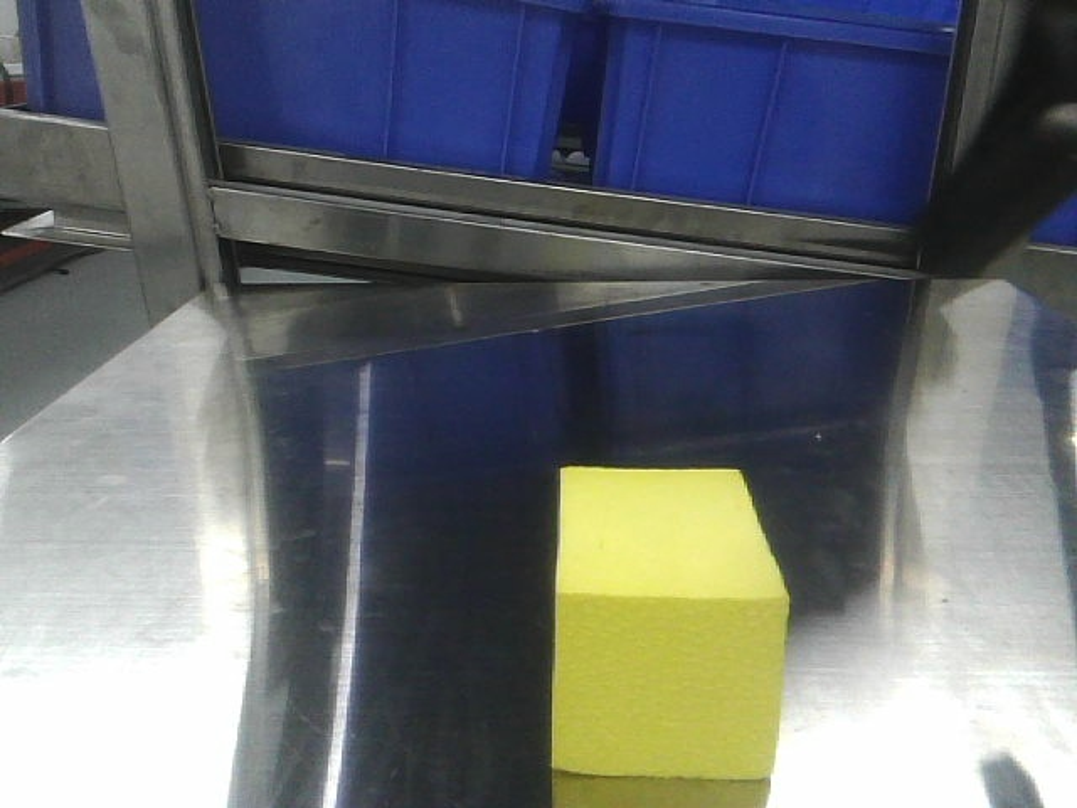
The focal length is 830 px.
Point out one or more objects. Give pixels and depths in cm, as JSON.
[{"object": "blue bin", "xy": [63, 71], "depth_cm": 70.8}]
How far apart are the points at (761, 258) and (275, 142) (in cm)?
42.4
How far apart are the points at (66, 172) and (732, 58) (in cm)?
55.5
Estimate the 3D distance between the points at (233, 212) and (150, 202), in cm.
6.0
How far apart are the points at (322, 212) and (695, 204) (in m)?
0.309
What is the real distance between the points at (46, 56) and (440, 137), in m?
0.337
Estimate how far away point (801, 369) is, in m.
0.765
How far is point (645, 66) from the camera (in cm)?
67.3
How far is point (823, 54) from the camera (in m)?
0.667
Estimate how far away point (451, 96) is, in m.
0.692
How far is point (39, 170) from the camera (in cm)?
68.5
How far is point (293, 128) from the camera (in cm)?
70.6
